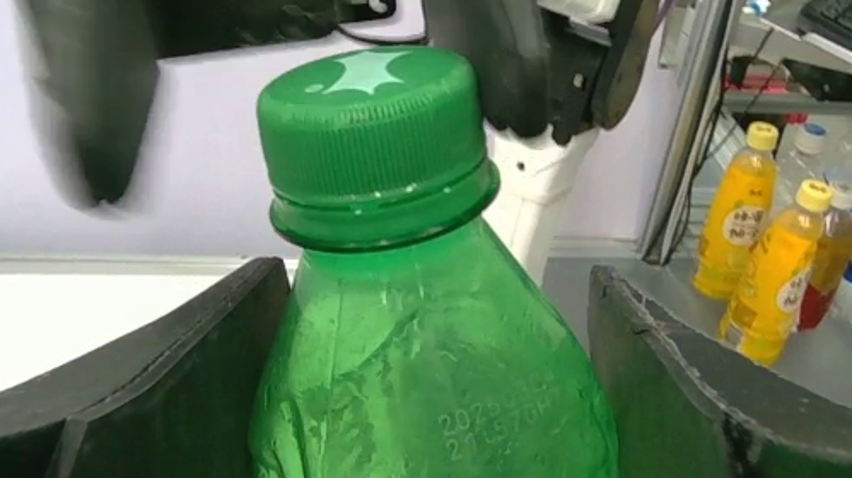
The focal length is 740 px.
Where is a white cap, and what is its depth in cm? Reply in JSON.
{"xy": [842, 192], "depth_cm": 76.2}
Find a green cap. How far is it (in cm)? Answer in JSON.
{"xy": [369, 116], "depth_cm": 8.9}
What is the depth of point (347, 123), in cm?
8.9
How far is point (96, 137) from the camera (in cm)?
9.0
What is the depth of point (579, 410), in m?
0.107
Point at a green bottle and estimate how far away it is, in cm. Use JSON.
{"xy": [434, 441], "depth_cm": 9.7}
